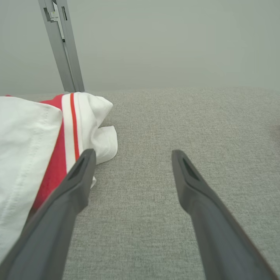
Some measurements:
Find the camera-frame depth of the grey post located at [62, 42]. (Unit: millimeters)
I'd estimate 572mm.
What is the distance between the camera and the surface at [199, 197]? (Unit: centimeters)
Around 7.9cm.
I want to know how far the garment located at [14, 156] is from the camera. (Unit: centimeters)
The depth is 14.5cm.
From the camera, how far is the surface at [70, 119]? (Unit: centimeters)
Looks like 18.2cm.
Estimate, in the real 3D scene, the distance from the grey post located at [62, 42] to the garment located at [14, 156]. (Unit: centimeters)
The distance is about 54.8cm.
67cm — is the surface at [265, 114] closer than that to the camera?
Yes
